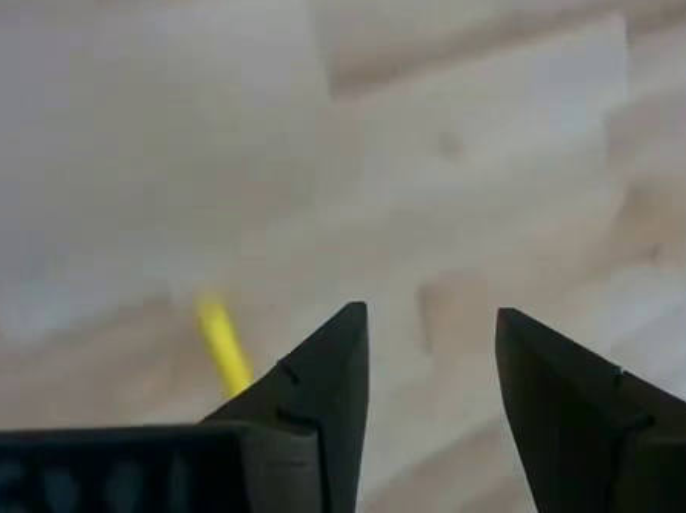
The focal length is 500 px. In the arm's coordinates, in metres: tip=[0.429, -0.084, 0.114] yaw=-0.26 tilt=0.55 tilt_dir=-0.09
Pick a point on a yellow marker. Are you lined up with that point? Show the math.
Yellow marker: at (222, 343)
Where the gripper would land: (287, 235)
Error right in the image ~ -0.029 m
Error up in the image ~ -0.037 m
Image right, in the arm's axes = (cos(yaw), sin(yaw)) = (cos(-0.26), sin(-0.26)) = (0.966, -0.257)
Image up, in the arm's axes = (-sin(yaw), cos(yaw)) = (0.257, 0.966)
Move = error right * image right + error up * image up = -0.029 * (0.966, -0.257) + (-0.037) * (0.257, 0.966) = (-0.038, -0.028) m
New position = tip + move = (0.429, -0.084) + (-0.038, -0.028) = (0.391, -0.112) m
Length of the move = sqrt((-0.038)**2 + (-0.028)**2) = 0.047 m
Lined up (within 0.02 m)? 0.047 >= 0.02, so no
